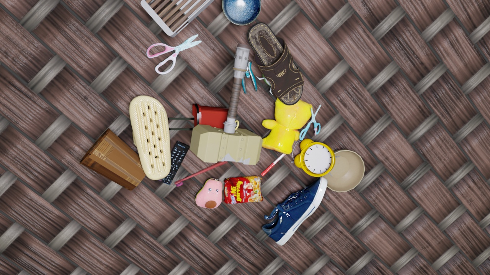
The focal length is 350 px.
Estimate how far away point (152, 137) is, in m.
1.05
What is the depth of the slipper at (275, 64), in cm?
104.4
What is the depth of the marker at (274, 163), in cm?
119.8
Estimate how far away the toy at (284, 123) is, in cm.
113.2
